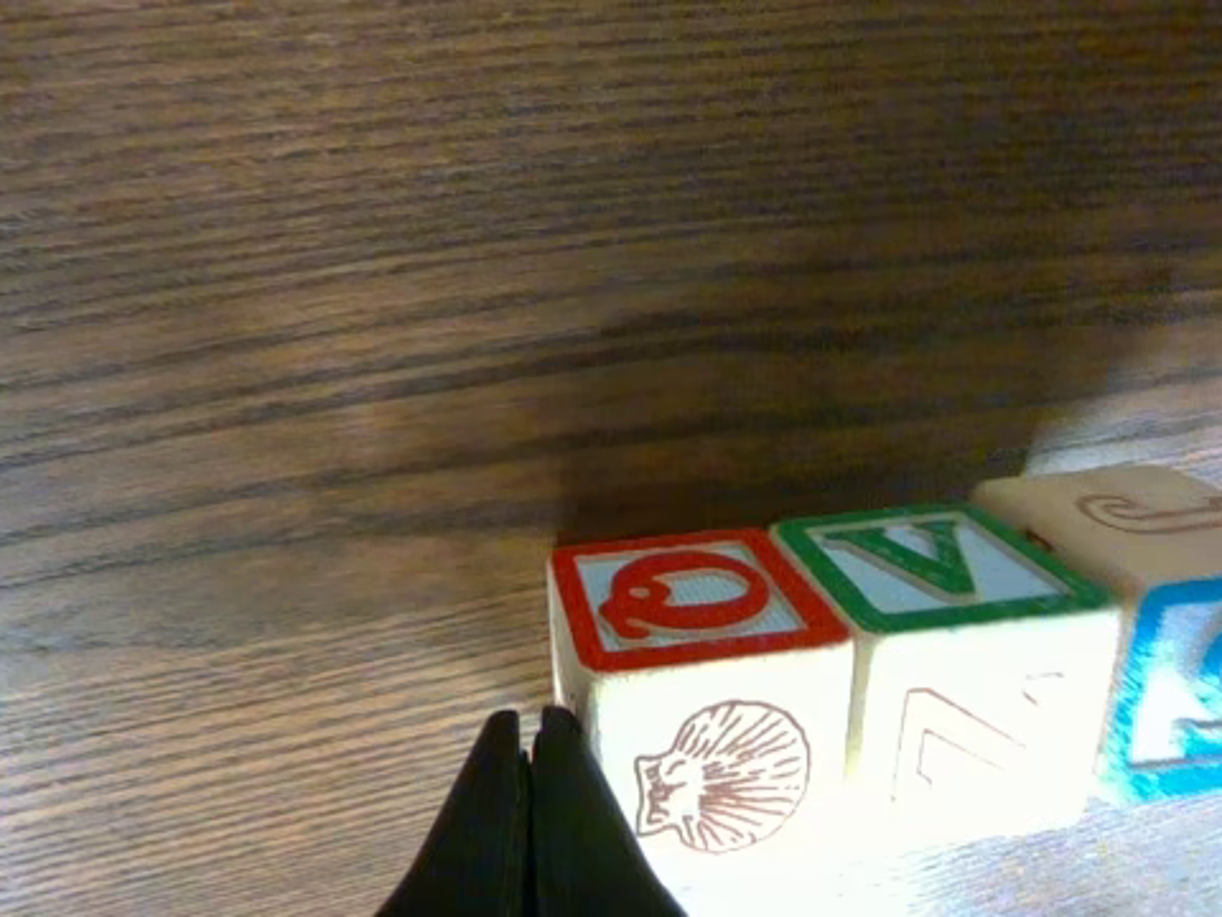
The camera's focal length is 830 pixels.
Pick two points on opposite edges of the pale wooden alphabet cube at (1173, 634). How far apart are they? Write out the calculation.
Real span ≈ 4.5 cm
Edges: (1155, 467), (1192, 794)
Apparent span = √((1192 − 1155)² + (794 − 467)²) = 329 px
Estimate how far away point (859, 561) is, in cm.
10.3
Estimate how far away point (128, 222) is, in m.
0.088
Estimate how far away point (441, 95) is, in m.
0.092
